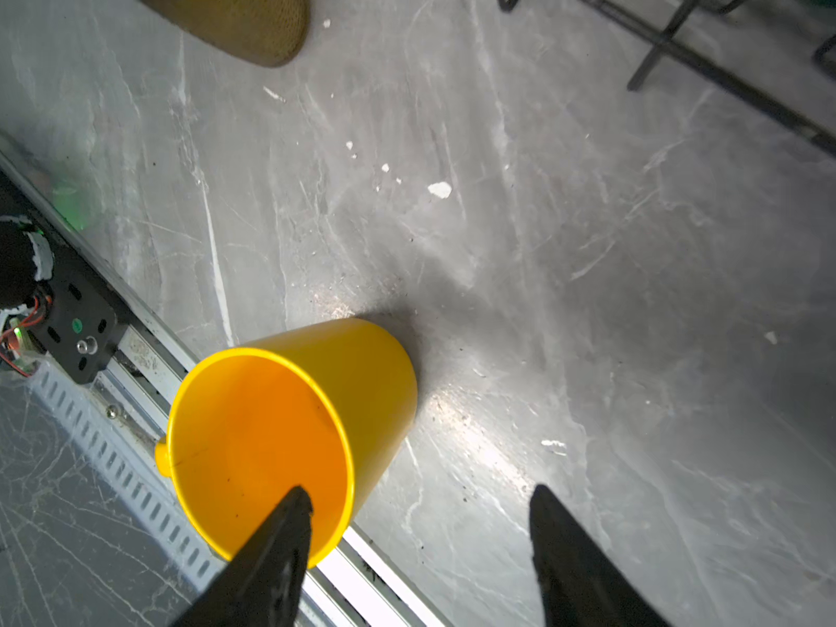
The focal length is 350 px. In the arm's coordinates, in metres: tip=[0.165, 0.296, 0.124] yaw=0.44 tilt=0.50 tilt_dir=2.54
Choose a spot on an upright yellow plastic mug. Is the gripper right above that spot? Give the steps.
Upright yellow plastic mug: at (281, 424)
Spot straight below the gripper: (462, 392)
Offset right in the picture ≈ -0.091 m
Offset up in the picture ≈ -0.012 m
Picture right, in the arm's axes = (cos(yaw), sin(yaw)) = (cos(0.44), sin(0.44)) = (0.905, 0.426)
Picture up, in the arm's axes = (-sin(yaw), cos(yaw)) = (-0.426, 0.905)
Move = offset right × picture right + offset up × picture up = -0.091 × (0.905, 0.426) + (-0.012) × (-0.426, 0.905) = (-0.077, -0.050) m
New position = tip + move = (0.165, 0.296) + (-0.077, -0.050) = (0.088, 0.246) m
Distance to move = √((-0.077)² + (-0.050)²) = 0.092 m
Lined up (within 0.02 m)? 0.092 ≥ 0.02, so no
